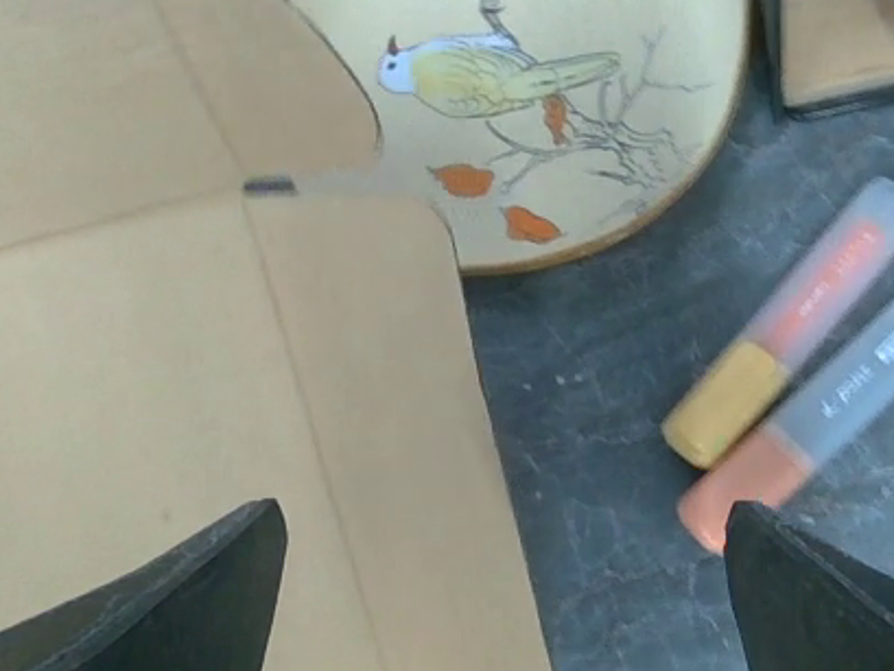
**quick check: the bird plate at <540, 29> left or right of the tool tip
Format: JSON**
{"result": "right"}

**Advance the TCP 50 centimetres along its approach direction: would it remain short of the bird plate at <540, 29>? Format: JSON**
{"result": false}

